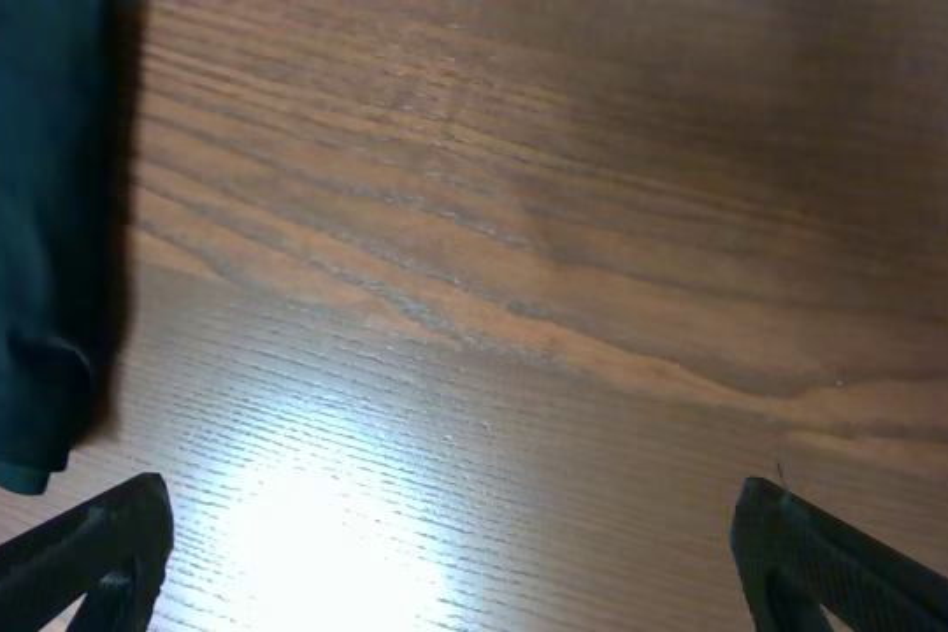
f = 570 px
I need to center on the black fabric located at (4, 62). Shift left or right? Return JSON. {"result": "left"}
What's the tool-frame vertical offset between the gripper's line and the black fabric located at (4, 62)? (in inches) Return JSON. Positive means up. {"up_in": 2.7}
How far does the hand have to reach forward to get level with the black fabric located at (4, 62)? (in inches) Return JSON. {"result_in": 7.8}
